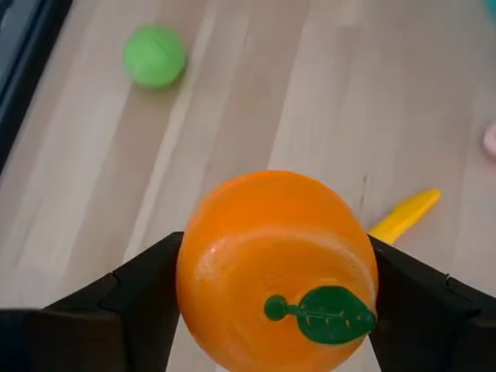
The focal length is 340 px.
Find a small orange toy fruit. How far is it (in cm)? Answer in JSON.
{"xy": [276, 264], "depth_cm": 7.2}
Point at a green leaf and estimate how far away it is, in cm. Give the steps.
Pixel: (336, 319)
Edge pixels: (267, 315), (374, 315)
Size in pixels = 374 - 267 = 107 px
Physical size ~ 2.3 cm
Distance = focal length * physical size / size in pixels = 340 * 2.3 / 107 = 7.3 cm
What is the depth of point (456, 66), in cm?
25.7
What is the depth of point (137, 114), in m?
0.293
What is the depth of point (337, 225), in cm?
7.7
